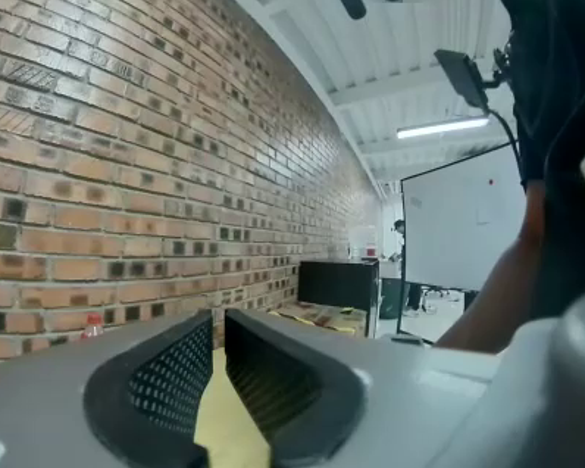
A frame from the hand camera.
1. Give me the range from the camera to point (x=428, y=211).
57.3in
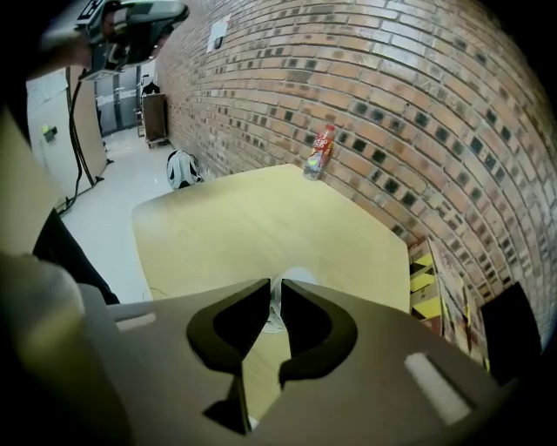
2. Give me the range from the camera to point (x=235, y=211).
10.7in
